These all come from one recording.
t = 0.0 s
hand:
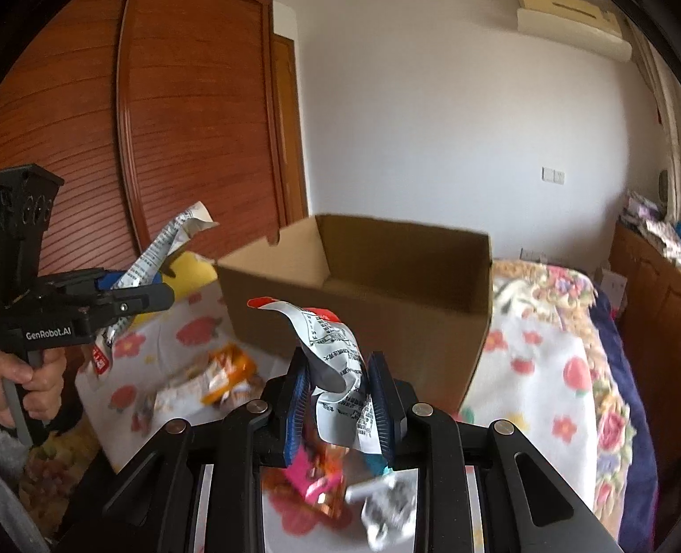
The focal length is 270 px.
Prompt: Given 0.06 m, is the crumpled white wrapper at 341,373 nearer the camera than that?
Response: No

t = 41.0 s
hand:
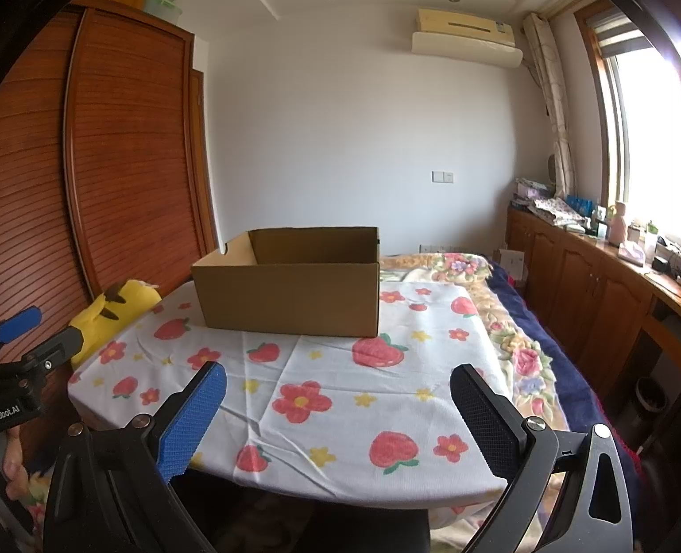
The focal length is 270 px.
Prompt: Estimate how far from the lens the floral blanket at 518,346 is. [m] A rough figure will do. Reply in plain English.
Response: The distance from the camera to the floral blanket at 518,346 is 0.70 m.

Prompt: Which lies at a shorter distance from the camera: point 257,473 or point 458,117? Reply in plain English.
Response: Looking at point 257,473 and point 458,117, the camera sits closer to point 257,473.

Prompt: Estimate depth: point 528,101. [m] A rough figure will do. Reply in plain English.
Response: Point 528,101 is at a depth of 1.48 m.

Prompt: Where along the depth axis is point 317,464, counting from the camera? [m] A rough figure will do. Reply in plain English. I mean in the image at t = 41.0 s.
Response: Looking through the camera, point 317,464 is about 0.22 m away.

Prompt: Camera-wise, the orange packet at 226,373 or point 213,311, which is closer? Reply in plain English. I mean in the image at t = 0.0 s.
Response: Of the orange packet at 226,373 and point 213,311, the camera is closer to the orange packet at 226,373.

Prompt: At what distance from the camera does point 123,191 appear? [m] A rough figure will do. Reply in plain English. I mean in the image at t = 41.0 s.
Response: Point 123,191 appears at a camera distance of 0.73 m.

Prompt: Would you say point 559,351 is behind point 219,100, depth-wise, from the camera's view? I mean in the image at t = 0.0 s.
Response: No

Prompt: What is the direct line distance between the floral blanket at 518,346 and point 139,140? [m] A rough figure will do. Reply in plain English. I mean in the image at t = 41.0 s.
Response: The distance separating the floral blanket at 518,346 and point 139,140 is roughly 1.55 m.

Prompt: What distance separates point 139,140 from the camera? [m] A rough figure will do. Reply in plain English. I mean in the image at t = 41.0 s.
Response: In camera coordinates, point 139,140 has a depth of 0.76 m.

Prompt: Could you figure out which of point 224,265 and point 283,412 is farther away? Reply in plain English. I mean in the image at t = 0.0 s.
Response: Ranking point 224,265 and point 283,412 by depth, the farther comes out as point 224,265.

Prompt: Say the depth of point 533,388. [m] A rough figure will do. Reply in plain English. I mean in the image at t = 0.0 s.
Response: The distance between the lens and point 533,388 is 0.24 m.

